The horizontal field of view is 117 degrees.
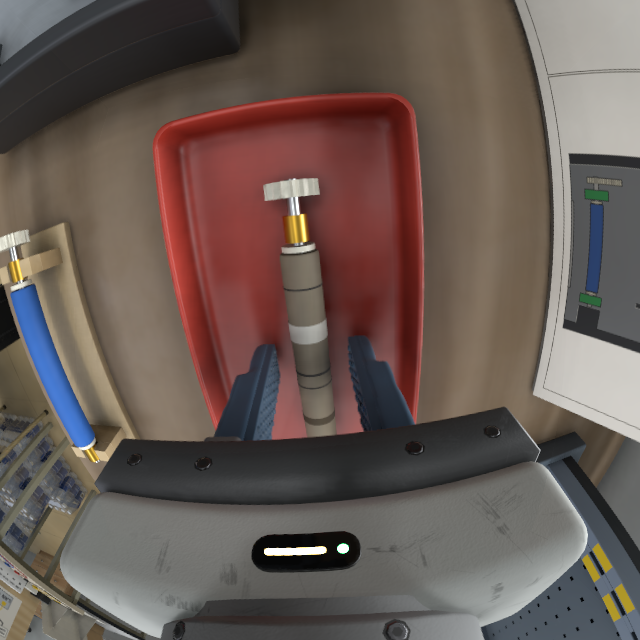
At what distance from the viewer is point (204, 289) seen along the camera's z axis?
0.15 metres

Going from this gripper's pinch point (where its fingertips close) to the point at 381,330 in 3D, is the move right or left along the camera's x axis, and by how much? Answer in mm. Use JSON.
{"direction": "right", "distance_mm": 37}

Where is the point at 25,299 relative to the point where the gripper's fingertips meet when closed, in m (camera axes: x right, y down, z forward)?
(-0.162, -0.031, -0.042)

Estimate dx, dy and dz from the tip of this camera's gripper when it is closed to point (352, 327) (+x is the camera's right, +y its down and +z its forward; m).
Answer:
(0.021, -0.015, 0.002)

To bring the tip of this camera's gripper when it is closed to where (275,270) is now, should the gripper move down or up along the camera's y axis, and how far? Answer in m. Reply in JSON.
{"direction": "up", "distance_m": 0.044}

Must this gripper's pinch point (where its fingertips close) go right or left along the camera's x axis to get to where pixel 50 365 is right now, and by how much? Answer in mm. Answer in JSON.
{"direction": "left", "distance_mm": 158}

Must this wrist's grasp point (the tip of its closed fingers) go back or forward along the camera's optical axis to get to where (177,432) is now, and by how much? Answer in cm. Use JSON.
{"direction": "forward", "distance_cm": 3.4}

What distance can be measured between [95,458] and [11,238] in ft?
0.51

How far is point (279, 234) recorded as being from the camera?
5.75 inches

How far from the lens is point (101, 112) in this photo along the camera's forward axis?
0.387 feet

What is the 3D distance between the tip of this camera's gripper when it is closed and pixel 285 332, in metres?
0.02

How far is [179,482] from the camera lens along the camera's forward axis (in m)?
0.06

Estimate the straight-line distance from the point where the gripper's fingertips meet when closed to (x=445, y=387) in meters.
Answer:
0.09

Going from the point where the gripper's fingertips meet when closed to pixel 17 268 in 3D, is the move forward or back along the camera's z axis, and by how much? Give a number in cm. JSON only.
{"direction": "back", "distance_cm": 4.7}

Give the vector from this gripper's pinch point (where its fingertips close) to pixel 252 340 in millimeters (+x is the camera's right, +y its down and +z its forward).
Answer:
(-33, -8, 4)

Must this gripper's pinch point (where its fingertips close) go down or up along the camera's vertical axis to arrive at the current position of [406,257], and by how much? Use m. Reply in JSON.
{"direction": "up", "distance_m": 0.049}

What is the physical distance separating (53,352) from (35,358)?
0.01m

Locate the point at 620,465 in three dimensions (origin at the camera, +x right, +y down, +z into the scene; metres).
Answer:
(0.385, 0.186, 0.235)

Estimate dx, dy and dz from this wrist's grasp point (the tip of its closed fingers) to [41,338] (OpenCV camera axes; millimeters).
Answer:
(-159, -8, -31)

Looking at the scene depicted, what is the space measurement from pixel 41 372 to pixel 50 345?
1.8 cm
